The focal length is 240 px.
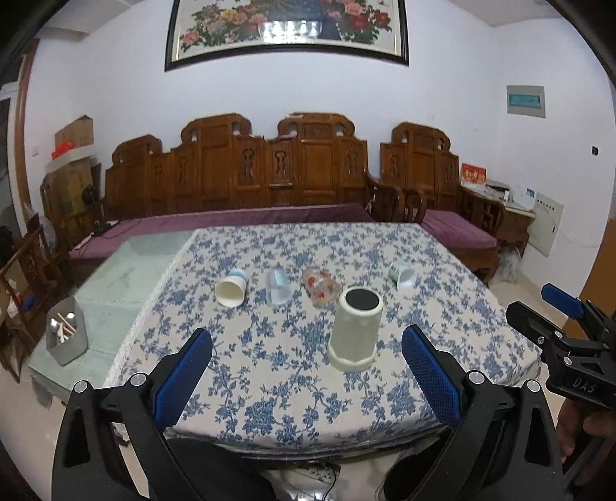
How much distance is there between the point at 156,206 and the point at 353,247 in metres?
1.525

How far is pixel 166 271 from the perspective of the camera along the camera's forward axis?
64.7 centimetres

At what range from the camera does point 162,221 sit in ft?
4.533

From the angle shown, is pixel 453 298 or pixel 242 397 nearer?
pixel 242 397

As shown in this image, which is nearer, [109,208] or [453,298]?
[453,298]

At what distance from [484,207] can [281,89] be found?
1.623 meters

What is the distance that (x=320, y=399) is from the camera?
0.335m

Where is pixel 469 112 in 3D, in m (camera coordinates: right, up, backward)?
(1.359, 1.260, -1.343)

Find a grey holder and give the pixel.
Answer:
[66,334]

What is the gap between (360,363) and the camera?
0.371 meters

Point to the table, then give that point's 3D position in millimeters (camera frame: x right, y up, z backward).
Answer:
(385, 247), at (275, 52, -805)

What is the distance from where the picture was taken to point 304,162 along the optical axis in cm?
149.5

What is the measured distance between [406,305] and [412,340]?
0.479 meters

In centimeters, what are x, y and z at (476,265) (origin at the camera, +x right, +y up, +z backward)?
(105.3, -2.3, -120.3)

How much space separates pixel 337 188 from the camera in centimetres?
155.9

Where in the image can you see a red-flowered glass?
[322, 287]

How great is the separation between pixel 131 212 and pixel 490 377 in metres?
2.219

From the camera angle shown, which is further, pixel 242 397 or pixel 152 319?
pixel 152 319

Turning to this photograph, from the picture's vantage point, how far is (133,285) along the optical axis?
1.913 ft

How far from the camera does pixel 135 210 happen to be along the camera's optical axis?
1482mm

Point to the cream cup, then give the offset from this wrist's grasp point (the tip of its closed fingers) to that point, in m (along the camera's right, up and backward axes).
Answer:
(356,328), offset (0.072, -0.064, -0.205)
